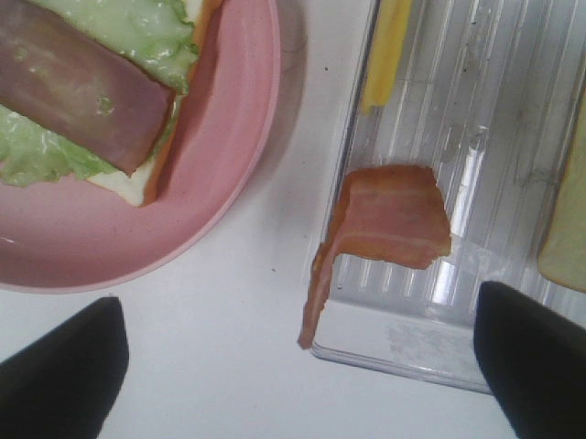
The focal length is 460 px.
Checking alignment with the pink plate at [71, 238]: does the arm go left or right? left
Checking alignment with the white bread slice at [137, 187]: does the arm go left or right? left
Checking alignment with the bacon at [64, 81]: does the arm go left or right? left
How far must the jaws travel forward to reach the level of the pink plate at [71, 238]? 10.5 cm
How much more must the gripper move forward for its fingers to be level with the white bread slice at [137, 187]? 9.5 cm
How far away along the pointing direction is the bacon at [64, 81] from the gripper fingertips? 9.9 cm
